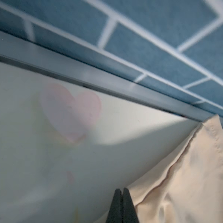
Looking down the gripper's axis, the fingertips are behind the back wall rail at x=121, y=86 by 90 mm.
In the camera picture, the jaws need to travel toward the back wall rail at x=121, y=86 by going up.
